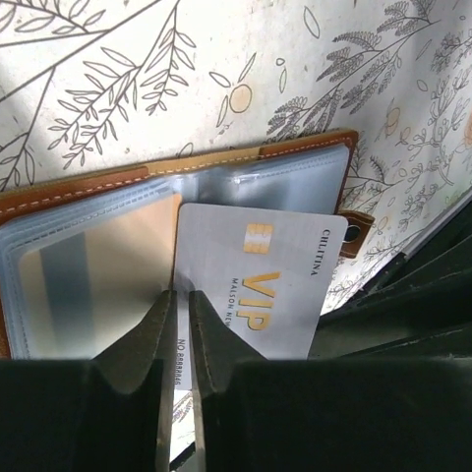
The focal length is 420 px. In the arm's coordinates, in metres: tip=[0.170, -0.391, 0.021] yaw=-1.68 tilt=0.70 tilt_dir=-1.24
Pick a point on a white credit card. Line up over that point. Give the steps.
White credit card: at (256, 255)
Spot straight below the gripper: (182, 292)
Error right in the image ≈ 0.020 m
Error up in the image ≈ 0.015 m
Image right, in the arm's axes = (cos(yaw), sin(yaw)) = (cos(-1.68), sin(-1.68)) = (-0.109, -0.994)
Image up, in the arm's axes = (-sin(yaw), cos(yaw)) = (0.994, -0.109)
Move = error right × image right + error up × image up = 0.020 × (-0.109, -0.994) + 0.015 × (0.994, -0.109) = (0.013, -0.022) m
Target = tip + move = (0.170, -0.391) + (0.013, -0.022) = (0.183, -0.413) m
Length of the move = √(0.013² + (-0.022)²) = 0.026 m
Already lined up (within 0.02 m)? 0.026 ≥ 0.02, so no
